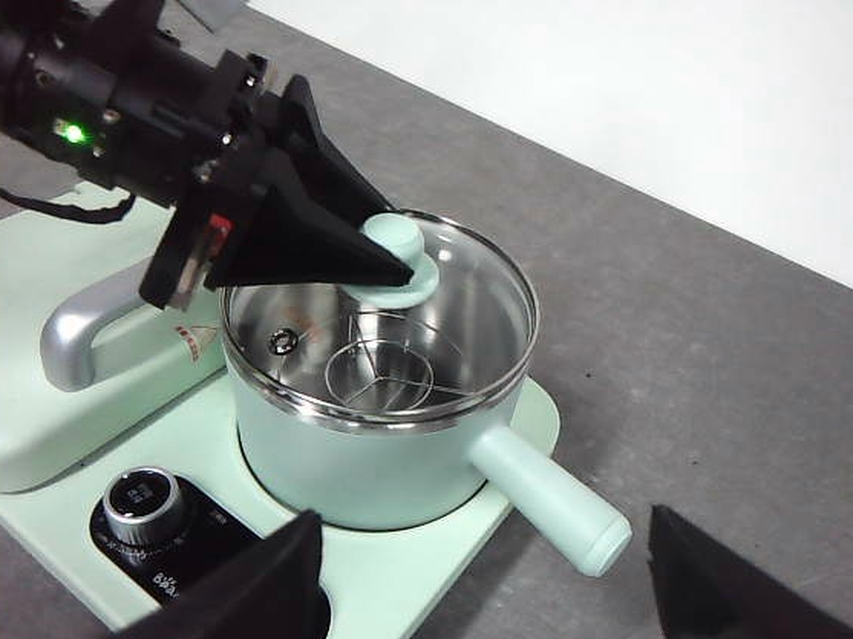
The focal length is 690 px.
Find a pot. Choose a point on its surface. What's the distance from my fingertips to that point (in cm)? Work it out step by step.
Where the fingertips would meet: pixel (491, 531), depth ≈ 12.3 cm
Pot: pixel (389, 422), depth ≈ 29.6 cm
Forward = object depth - fingertip depth = 29.6 - 12.3 = 17.3 cm
Right of the fingertips ≈ -4.2 cm
Down from the fingertips ≈ -0.5 cm
Distance = √(forward² + right² + down²) = √(17.3² + (-4.2)² + (-0.5)²) = 17.8 cm
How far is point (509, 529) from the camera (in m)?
0.433
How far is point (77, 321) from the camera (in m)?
0.332
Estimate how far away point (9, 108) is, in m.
0.245
